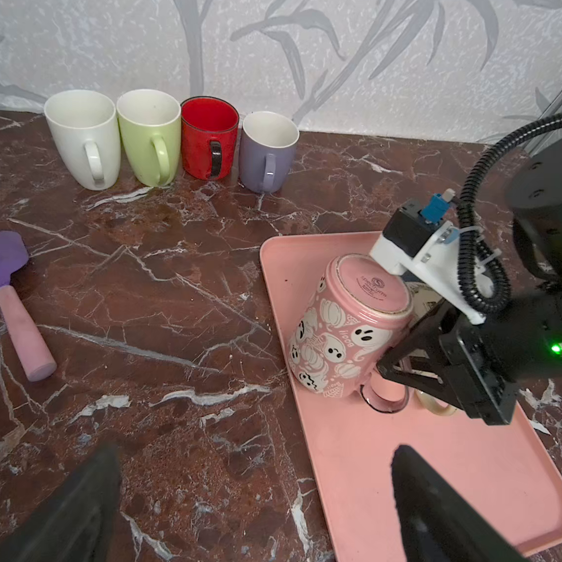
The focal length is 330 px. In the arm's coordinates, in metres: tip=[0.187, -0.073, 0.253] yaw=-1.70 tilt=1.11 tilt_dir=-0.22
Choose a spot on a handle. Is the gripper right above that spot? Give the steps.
Handle: at (29, 346)
Going straight down, the gripper lands at: (203, 519)
Offset right in the image ≈ -0.181 m
Offset up in the image ≈ 0.130 m
Image right, in the arm's axes = (cos(yaw), sin(yaw)) = (cos(-1.70), sin(-1.70)) = (-0.129, -0.992)
Image up, in the arm's axes = (-sin(yaw), cos(yaw)) = (0.992, -0.129)
Move = offset right × image right + offset up × image up = -0.181 × (-0.129, -0.992) + 0.130 × (0.992, -0.129) = (0.152, 0.163) m
Goal = tip + move = (0.187, -0.073) + (0.152, 0.163) = (0.339, 0.090) m
Distance to move = √(0.152² + 0.163²) = 0.223 m
Lined up (within 0.02 m)? 0.223 ≥ 0.02, so no
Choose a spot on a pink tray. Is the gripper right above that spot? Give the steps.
Pink tray: at (494, 462)
Going straight down, the gripper lands at: (203, 519)
Offset right in the image ≈ 0.310 m
Offset up in the image ≈ 0.045 m
Image right, in the arm's axes = (cos(yaw), sin(yaw)) = (cos(-1.70), sin(-1.70)) = (-0.129, -0.992)
Image up, in the arm's axes = (-sin(yaw), cos(yaw)) = (0.992, -0.129)
Move = offset right × image right + offset up × image up = 0.310 × (-0.129, -0.992) + 0.045 × (0.992, -0.129) = (0.005, -0.313) m
Goal = tip + move = (0.187, -0.073) + (0.005, -0.313) = (0.192, -0.386) m
Distance to move = √(0.005² + (-0.313)²) = 0.313 m
Lined up (within 0.02 m)? 0.313 ≥ 0.02, so no
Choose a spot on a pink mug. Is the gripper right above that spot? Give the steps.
Pink mug: at (357, 315)
Going straight down, the gripper lands at: (203, 519)
Offset right in the image ≈ 0.106 m
Offset up in the image ≈ 0.124 m
Image right, in the arm's axes = (cos(yaw), sin(yaw)) = (cos(-1.70), sin(-1.70)) = (-0.129, -0.992)
Image up, in the arm's axes = (-sin(yaw), cos(yaw)) = (0.992, -0.129)
Move = offset right × image right + offset up × image up = 0.106 × (-0.129, -0.992) + 0.124 × (0.992, -0.129) = (0.109, -0.121) m
Goal = tip + move = (0.187, -0.073) + (0.109, -0.121) = (0.296, -0.194) m
Distance to move = √(0.109² + (-0.121)²) = 0.163 m
Lined up (within 0.02 m)? 0.163 ≥ 0.02, so no
